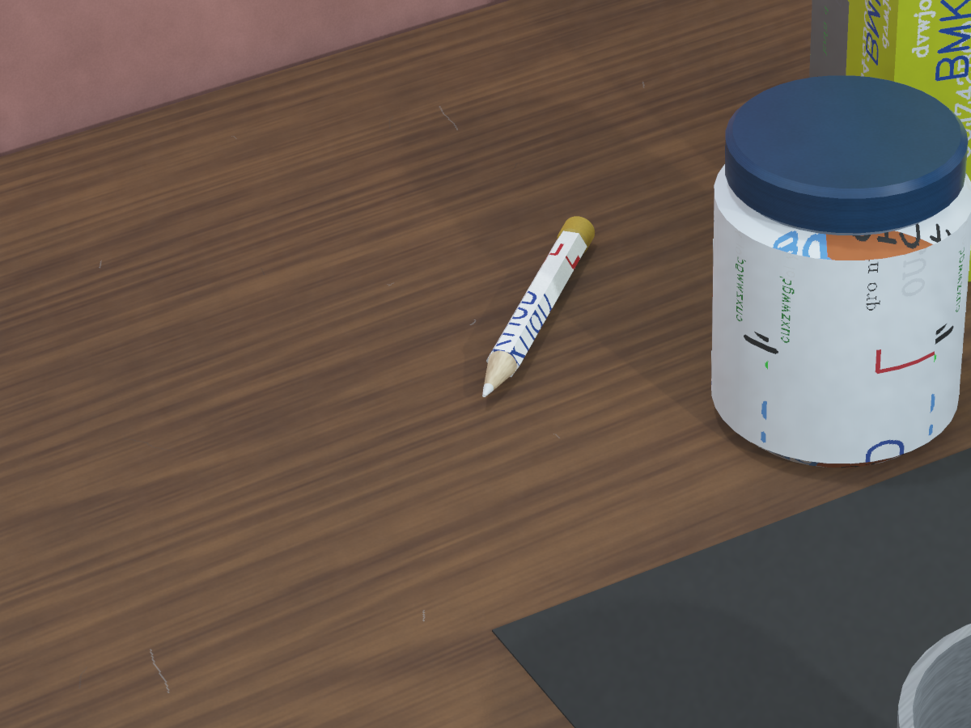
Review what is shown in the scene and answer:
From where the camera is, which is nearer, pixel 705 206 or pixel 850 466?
pixel 850 466

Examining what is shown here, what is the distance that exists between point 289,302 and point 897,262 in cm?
21.8

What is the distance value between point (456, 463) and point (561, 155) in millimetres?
180

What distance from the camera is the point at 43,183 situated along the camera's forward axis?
0.938m

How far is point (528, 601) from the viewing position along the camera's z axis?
743mm

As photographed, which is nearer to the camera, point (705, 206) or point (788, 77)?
point (705, 206)

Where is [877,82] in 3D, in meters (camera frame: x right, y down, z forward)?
(0.113, -0.081, 0.780)

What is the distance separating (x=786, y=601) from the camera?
2.420 ft

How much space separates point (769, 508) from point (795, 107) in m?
0.115

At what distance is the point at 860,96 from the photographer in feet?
2.538

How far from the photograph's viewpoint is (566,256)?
0.868m

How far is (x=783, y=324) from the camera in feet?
2.487

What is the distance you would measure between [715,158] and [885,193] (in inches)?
8.12

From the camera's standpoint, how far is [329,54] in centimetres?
102.2

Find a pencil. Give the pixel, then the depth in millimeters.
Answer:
(538, 302), 847 millimeters

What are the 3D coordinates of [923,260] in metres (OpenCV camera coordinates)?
(0.121, -0.029, 0.745)

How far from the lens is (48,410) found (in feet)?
2.708

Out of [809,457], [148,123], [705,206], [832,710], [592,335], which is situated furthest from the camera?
[148,123]
